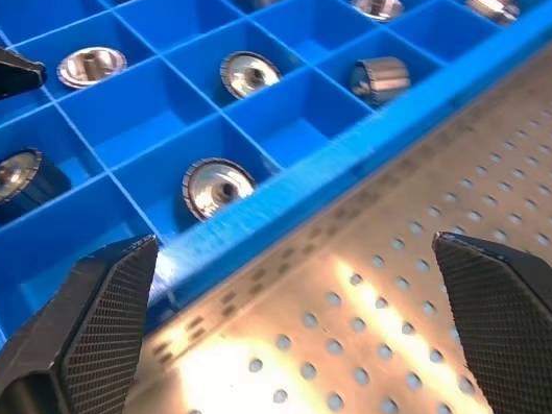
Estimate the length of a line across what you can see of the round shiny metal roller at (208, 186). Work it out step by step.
True span ≈ 3.1 cm
Edge pixels: (185, 200), (241, 168)
Span in the image = √((241 - 185)² + (200 - 168)²) = 64 px
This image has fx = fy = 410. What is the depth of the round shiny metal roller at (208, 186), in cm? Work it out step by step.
Distance = focal length · true span / span in the image = 410 · 3.1 / 64 = 19.9 cm
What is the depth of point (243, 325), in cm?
18.4
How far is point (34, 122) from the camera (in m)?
0.197
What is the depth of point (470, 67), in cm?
20.2
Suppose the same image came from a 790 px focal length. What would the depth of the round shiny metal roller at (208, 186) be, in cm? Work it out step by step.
Distance = focal length · true span / span in the image = 790 · 3.1 / 64 = 38.3 cm
